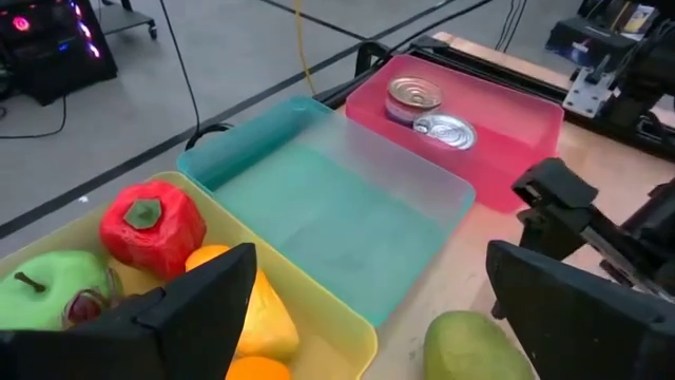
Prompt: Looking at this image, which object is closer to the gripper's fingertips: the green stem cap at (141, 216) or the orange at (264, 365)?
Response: the orange

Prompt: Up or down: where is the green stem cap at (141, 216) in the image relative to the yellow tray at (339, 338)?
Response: up

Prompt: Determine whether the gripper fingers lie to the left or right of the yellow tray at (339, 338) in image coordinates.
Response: right

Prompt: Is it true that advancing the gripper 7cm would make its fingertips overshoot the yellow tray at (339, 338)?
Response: no

